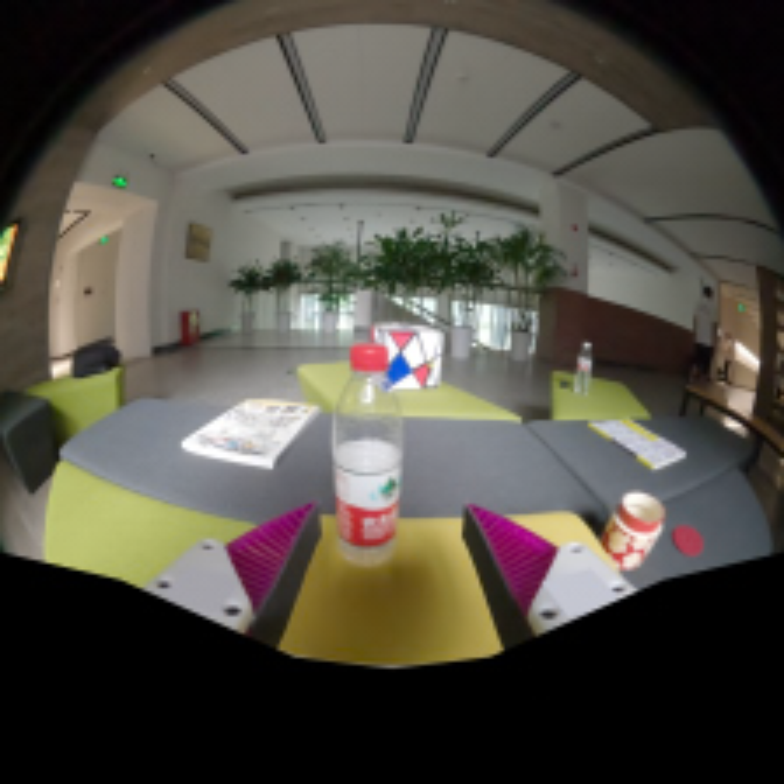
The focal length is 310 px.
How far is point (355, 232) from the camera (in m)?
8.322
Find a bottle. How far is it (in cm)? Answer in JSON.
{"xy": [365, 421], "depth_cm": 25.0}
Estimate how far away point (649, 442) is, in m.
0.659
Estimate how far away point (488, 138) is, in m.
2.767
